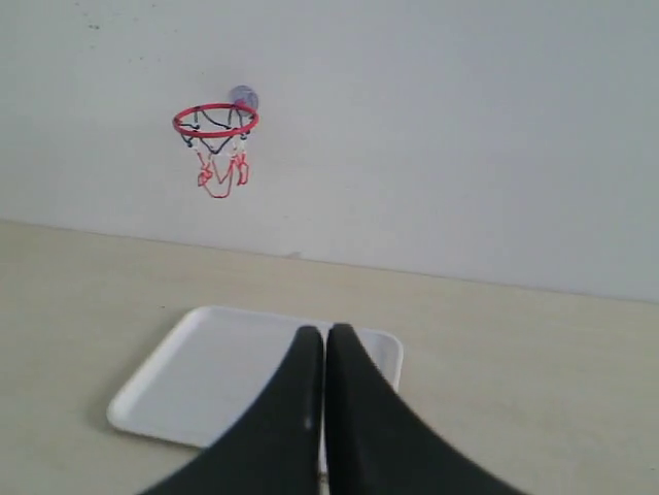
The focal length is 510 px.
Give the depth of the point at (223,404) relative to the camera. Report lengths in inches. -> 19.5 inches
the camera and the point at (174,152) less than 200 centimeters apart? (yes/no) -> Yes
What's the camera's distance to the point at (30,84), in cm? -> 75.6 centimeters
